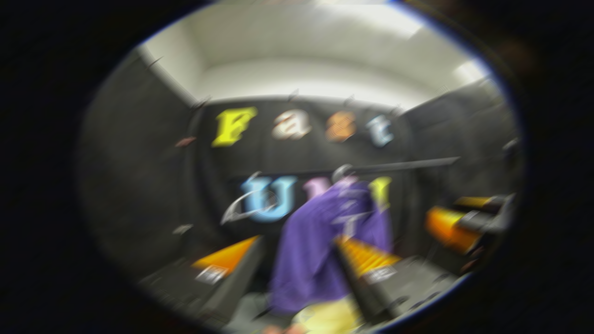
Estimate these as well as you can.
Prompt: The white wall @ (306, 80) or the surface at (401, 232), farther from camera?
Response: the white wall @ (306, 80)

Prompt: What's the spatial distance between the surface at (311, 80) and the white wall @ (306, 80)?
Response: approximately 74 mm

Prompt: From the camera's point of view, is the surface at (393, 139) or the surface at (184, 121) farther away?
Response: the surface at (393, 139)

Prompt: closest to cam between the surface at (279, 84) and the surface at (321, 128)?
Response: the surface at (321, 128)

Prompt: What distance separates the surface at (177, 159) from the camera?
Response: approximately 817 mm

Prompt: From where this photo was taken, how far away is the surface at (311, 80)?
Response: approximately 1570 mm

